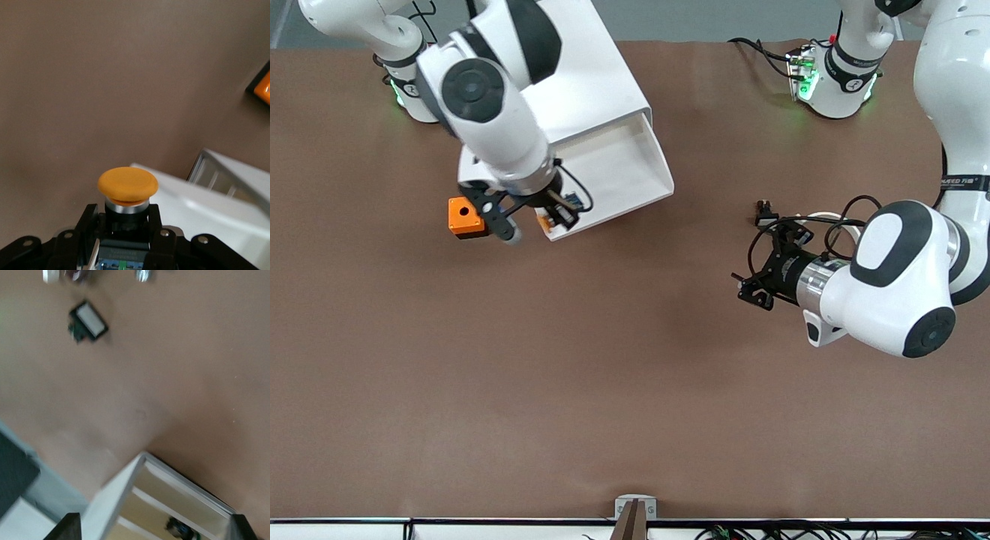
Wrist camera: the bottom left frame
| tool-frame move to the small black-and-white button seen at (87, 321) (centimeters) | left 10.6 / up 19.7 / forward 20.6 |
